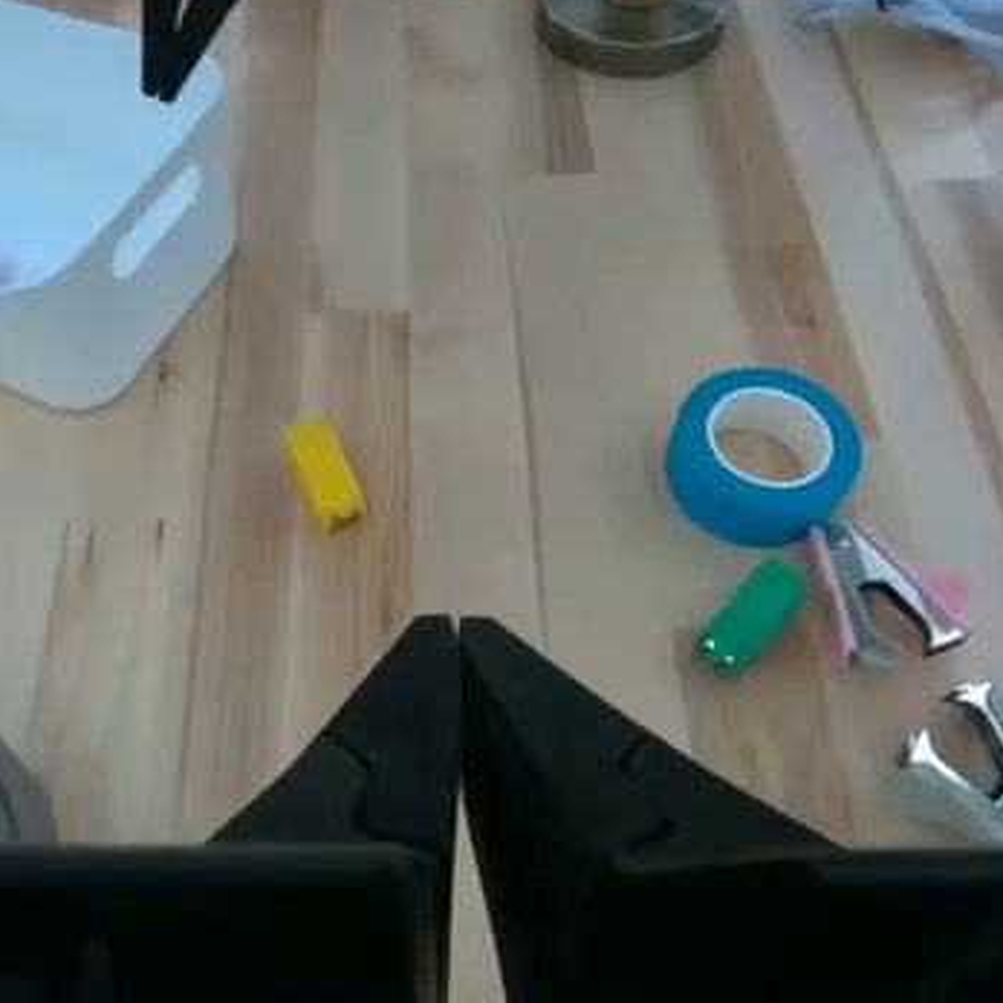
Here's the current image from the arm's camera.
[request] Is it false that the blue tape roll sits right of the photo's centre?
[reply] no
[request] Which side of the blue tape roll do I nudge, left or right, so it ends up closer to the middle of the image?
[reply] right
